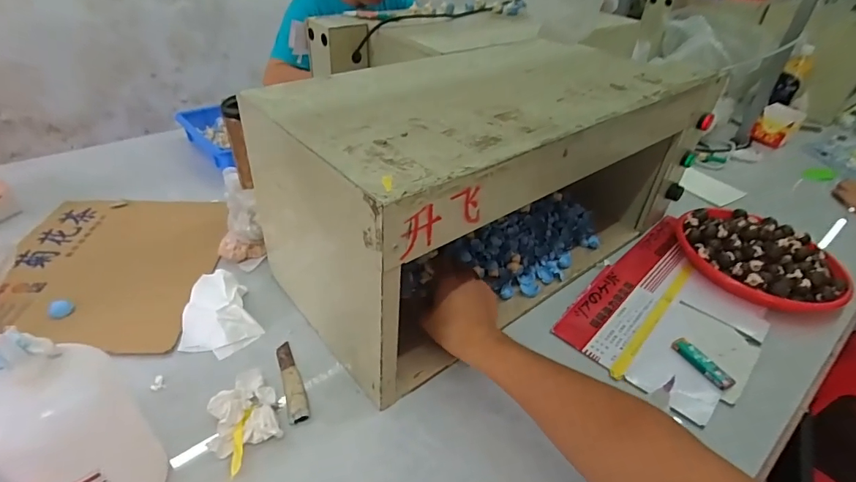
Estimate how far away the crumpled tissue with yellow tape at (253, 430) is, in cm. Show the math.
Endpoints: (208, 447), (275, 392)
Actual size ~ 9.4 cm
Apparent size = sqrt((275 - 208)**2 + (447 - 392)**2) = 87 px
Focal length ~ 450 px
Depth = focal length * actual size / apparent size = 450 * 9.4 / 87 = 48.6 cm
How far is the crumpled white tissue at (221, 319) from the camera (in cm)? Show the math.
Endpoints: (219, 268), (219, 360)
Actual size ~ 12.1 cm
Apparent size = 360 - 268 = 92 px
Depth = focal length * actual size / apparent size = 450 * 12.1 / 92 = 59.2 cm
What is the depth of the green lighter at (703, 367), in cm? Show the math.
Endpoints: (675, 340), (730, 388)
Actual size ~ 9.4 cm
Apparent size = sqrt((730 - 675)**2 + (388 - 340)**2) = 73 px
Depth = focal length * actual size / apparent size = 450 * 9.4 / 73 = 57.9 cm
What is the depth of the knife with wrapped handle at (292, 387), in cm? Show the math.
Endpoints: (285, 341), (301, 422)
Actual size ~ 9.9 cm
Apparent size = sqrt((301 - 285)**2 + (422 - 341)**2) = 83 px
Depth = focal length * actual size / apparent size = 450 * 9.9 / 83 = 53.7 cm
